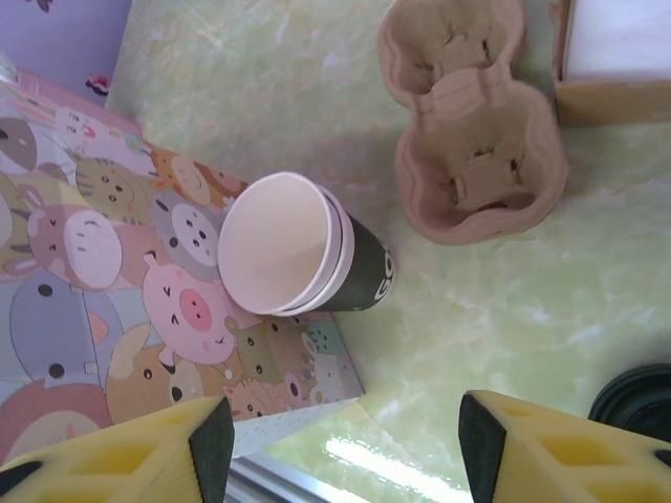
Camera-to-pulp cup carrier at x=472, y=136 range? 11.7 inches
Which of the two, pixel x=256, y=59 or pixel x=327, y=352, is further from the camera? Pixel x=256, y=59
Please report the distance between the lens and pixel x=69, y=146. 9.1 inches
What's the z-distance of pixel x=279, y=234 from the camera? 12.0 inches
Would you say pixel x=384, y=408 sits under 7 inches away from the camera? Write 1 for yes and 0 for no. 0
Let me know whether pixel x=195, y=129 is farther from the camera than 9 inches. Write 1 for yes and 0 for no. 1
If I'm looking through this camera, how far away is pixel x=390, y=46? 12.8 inches
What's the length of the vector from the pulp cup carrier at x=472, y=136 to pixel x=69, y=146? 10.3 inches
